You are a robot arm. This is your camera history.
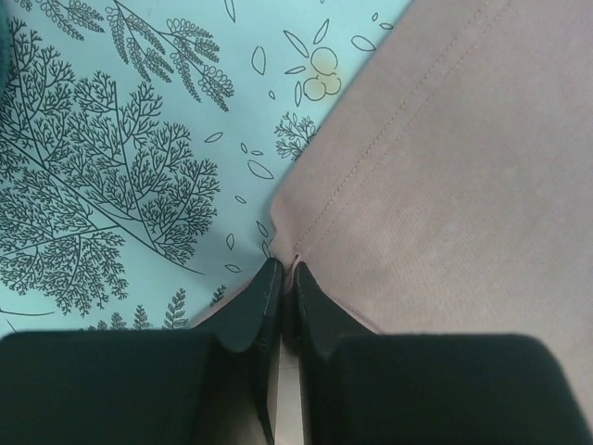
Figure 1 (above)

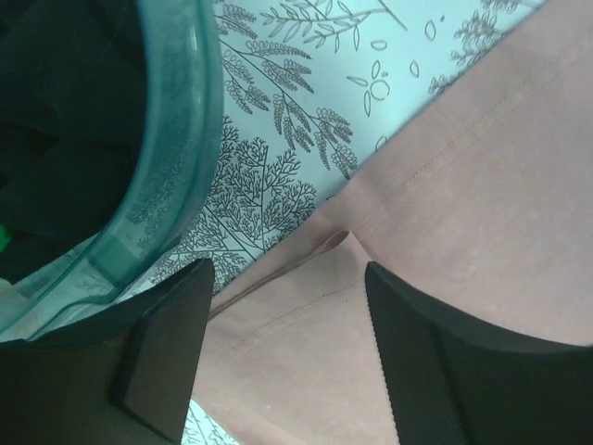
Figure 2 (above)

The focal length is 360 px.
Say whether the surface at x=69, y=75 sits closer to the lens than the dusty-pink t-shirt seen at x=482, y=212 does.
yes
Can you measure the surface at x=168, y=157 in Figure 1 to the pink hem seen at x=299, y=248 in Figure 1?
6 cm
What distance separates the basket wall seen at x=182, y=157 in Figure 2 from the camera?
15 cm
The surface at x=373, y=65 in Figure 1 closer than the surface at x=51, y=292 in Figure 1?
yes
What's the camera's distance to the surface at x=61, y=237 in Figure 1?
15 cm
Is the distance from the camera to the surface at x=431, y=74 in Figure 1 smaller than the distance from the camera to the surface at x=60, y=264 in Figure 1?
yes
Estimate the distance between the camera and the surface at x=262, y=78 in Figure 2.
16 cm
